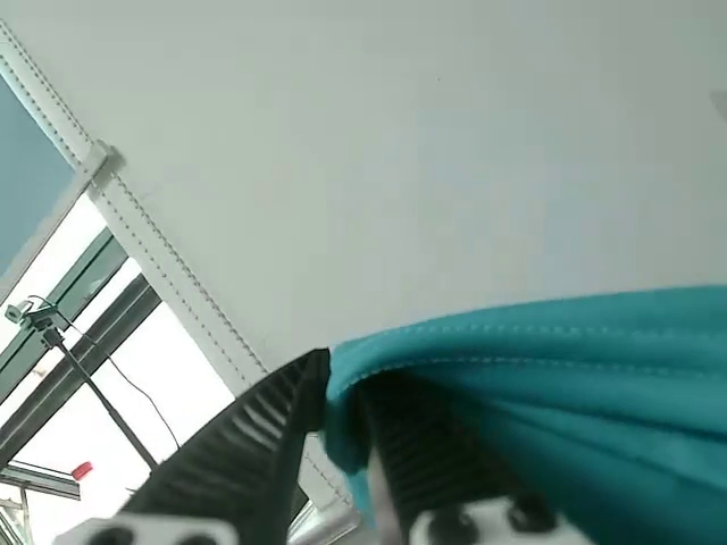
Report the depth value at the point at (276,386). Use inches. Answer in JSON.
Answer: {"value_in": 4.5}
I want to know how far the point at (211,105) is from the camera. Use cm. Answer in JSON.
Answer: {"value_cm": 55.1}
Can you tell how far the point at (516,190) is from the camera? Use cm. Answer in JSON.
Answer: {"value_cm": 43.9}
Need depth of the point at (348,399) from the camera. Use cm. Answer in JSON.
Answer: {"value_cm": 12.0}
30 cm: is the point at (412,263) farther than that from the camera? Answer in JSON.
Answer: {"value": true}
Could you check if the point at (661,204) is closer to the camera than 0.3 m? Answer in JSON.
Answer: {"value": false}
